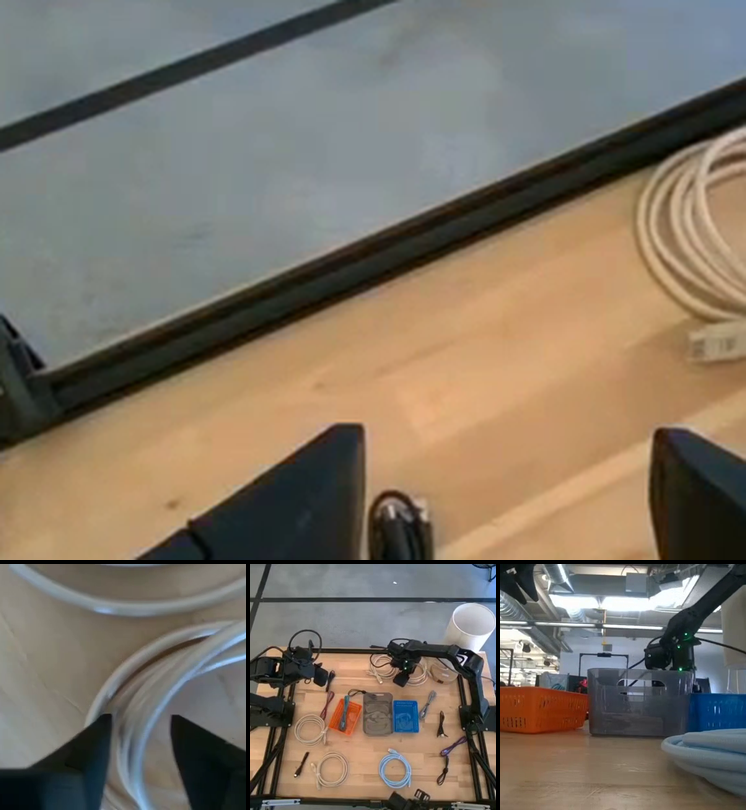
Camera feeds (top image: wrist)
- Which is farther from the spot the photo was taken from, point (x=260, y=408) or point (x=188, y=260)?
- Point (x=188, y=260)
- Tell me which of point (x=514, y=9) and point (x=579, y=457) sits nearer to the lens.
- Point (x=579, y=457)
- Which is nearer in depth, point (x=253, y=231) or point (x=253, y=395)?
- Point (x=253, y=395)
- Point (x=171, y=348) closer than 10 inches to the lens? True or false?
- False
